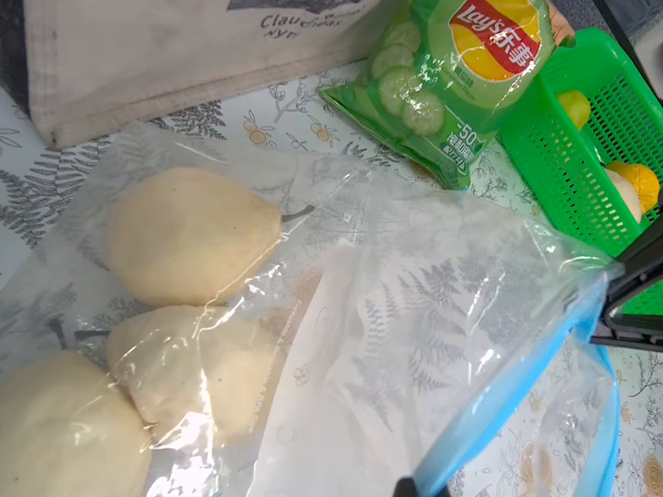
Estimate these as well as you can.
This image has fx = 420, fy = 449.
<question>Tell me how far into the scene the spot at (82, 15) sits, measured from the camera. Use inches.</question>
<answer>9.5 in.</answer>
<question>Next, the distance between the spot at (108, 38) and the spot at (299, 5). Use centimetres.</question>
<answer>11.5 cm.</answer>
